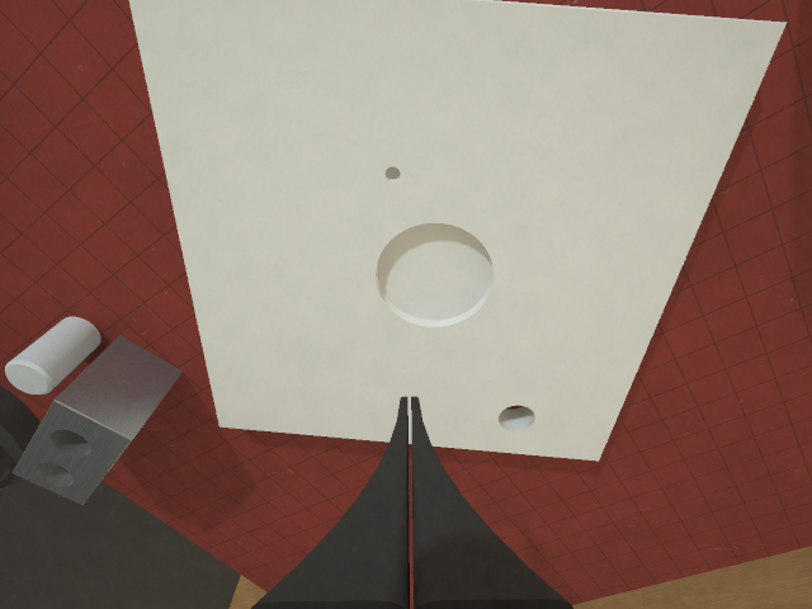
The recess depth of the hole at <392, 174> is 3 mm.
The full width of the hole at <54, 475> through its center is 18 mm.
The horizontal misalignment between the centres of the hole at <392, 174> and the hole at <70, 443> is 189 mm.
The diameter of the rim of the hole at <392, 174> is 6 mm.
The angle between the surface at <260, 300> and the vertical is 90°.
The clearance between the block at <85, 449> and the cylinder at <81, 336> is 6 mm.
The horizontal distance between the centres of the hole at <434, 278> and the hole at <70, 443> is 181 mm.
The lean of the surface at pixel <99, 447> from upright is 90°.
